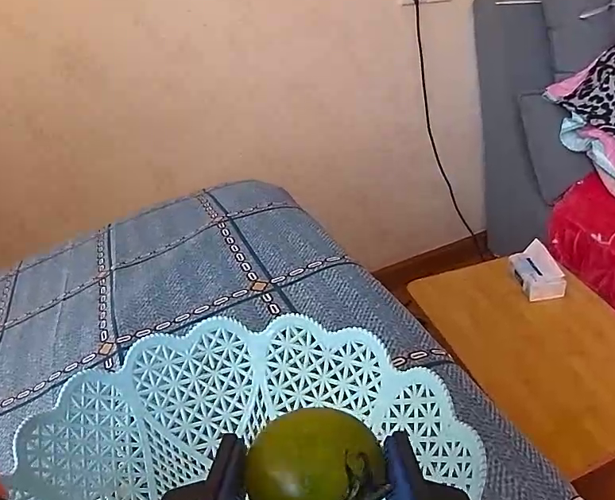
the point at (404, 478) z distance from camera (inches): 3.6
which farther the point at (418, 275) or the point at (326, 89): point at (418, 275)
the point at (448, 292) z distance from camera (inches): 41.4
the point at (397, 172) camera range (inches): 55.7
range to the point at (525, 328) (inches): 35.6
camera-to-point at (9, 418) distance (inches): 11.7
measured distance the point at (404, 478) to the point at (9, 418) (inches): 12.8
